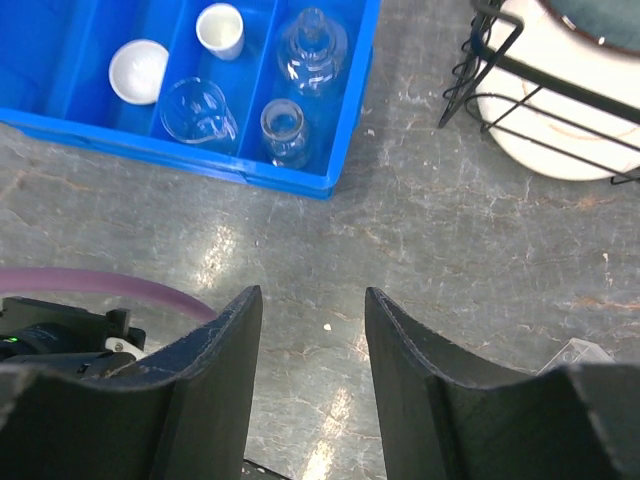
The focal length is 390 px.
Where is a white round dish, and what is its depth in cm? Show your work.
Pixel: (139, 71)
Opposite edges: (128, 102), (144, 39)
Size in the image = √((144 - 128)² + (102 - 39)²) = 65 px
Actual size ≈ 6.6 cm
Distance = focal length · actual size / size in the image = 390 · 6.6 / 65 = 39.6 cm
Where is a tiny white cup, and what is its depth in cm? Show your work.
Pixel: (220, 30)
Opposite edges: (196, 32), (243, 32)
Size in the image = 243 - 196 = 47 px
Actual size ≈ 4.5 cm
Distance = focal length · actual size / size in the image = 390 · 4.5 / 47 = 37.3 cm
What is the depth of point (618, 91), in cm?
34.0
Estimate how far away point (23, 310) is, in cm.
26.5
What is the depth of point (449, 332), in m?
0.386
